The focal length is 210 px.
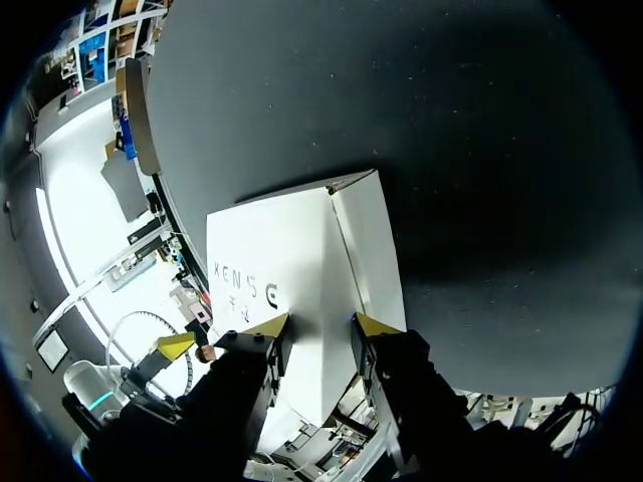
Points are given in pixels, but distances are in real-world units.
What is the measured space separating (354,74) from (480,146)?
0.073 m

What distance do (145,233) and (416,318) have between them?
142.2 cm

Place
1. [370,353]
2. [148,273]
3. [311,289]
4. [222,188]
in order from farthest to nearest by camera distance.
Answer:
[148,273], [222,188], [311,289], [370,353]

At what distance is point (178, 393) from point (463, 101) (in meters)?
4.015

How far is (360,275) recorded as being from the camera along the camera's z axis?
106mm

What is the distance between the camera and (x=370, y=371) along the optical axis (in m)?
0.072

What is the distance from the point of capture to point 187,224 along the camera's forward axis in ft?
1.732

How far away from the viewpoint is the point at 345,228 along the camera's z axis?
0.096 metres

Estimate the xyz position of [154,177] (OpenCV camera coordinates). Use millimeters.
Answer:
(-1039, -395, 941)

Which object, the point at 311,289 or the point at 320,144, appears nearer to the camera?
the point at 311,289

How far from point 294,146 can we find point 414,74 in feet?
0.310

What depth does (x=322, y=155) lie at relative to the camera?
0.129 m

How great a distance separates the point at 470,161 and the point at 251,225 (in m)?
0.135

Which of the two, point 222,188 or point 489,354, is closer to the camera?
point 489,354

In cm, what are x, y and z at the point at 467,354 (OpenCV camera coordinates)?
(11.6, 9.2, 12.4)

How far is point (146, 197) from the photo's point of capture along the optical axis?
102.7 centimetres

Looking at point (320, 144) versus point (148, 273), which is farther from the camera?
point (148, 273)

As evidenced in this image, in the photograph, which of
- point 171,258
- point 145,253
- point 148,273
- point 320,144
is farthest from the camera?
point 148,273

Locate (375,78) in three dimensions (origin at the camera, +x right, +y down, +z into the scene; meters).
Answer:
(0.026, -0.082, 0.081)

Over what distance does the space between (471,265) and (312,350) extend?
0.100m

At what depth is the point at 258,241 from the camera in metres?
0.133

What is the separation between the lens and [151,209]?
3.360 ft

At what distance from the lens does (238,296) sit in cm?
16.5
